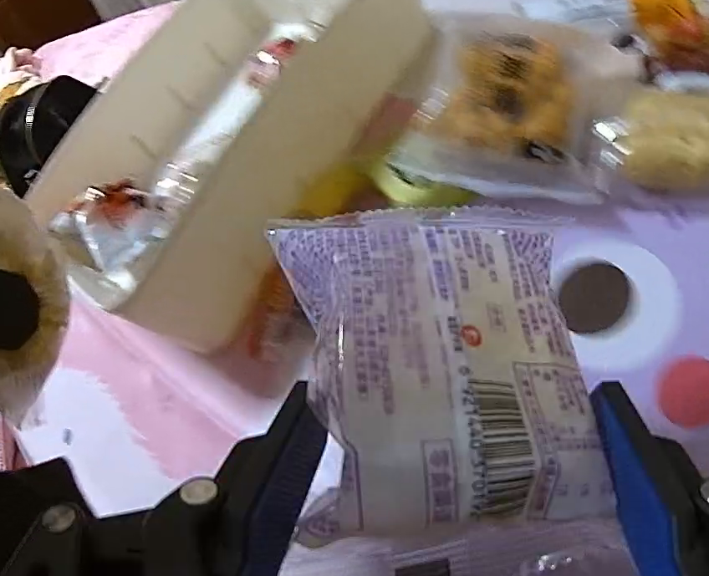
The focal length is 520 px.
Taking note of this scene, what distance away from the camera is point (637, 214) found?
0.231 meters

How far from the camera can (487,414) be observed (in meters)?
0.090

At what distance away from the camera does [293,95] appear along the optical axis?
28.1cm

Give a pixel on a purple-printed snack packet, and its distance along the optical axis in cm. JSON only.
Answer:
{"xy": [447, 375], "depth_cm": 9.3}

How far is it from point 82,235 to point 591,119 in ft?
1.207

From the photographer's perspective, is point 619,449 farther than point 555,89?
No

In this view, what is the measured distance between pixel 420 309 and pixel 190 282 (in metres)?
0.196

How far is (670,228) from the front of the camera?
0.219m

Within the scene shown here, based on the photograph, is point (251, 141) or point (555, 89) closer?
point (555, 89)

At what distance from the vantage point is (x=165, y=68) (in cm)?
44.2

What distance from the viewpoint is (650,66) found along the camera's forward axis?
0.833 ft

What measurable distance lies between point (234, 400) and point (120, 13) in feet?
8.278

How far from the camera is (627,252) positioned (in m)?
0.226

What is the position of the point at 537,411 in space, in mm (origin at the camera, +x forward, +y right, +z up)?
(92, 34, -24)

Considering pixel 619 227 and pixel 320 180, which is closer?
pixel 619 227

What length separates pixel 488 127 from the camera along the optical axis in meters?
0.241

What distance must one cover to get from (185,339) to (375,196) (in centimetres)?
14.3

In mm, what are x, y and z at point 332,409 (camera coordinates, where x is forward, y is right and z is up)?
(95, -5, -23)
